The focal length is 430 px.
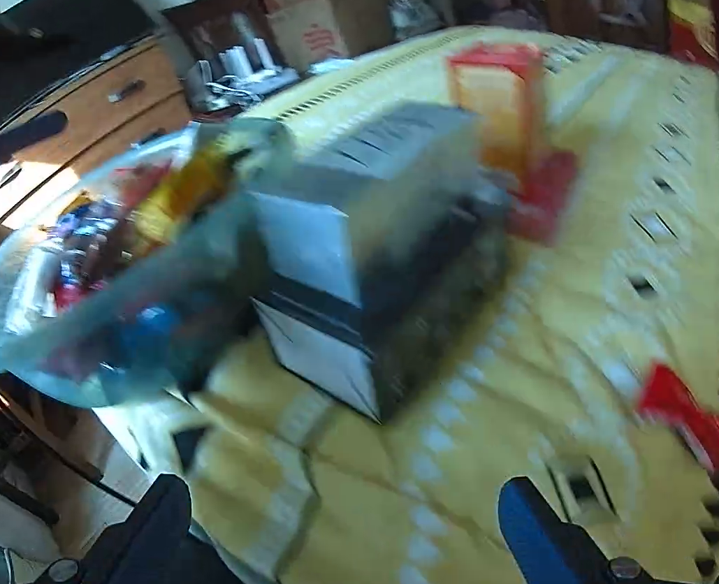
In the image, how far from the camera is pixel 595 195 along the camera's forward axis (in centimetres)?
39.5

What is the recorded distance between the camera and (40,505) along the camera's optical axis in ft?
2.57

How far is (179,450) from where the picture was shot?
0.890ft

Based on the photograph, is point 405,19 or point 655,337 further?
point 405,19

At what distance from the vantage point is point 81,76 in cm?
97.4

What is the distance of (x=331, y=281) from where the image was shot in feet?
0.78

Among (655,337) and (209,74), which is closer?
(655,337)

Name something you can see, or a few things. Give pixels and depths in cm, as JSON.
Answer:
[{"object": "bed", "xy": [698, 214], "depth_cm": 35.0}, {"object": "orange box", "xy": [502, 103], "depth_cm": 34.6}, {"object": "grey box", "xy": [341, 227], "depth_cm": 21.0}, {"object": "red packet", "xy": [683, 413], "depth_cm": 20.0}]

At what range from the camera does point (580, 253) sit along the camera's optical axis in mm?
337

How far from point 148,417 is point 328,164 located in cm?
23.4

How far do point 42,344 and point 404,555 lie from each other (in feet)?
0.81

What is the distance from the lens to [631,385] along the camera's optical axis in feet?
0.77

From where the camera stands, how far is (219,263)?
0.838ft

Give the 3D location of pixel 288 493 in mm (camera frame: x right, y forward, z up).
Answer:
(-42, 232, -119)

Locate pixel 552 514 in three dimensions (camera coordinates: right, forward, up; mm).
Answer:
(46, 82, -50)

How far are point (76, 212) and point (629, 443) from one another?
1.531 feet

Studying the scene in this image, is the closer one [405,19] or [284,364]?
[284,364]

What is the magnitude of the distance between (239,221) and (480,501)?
210mm
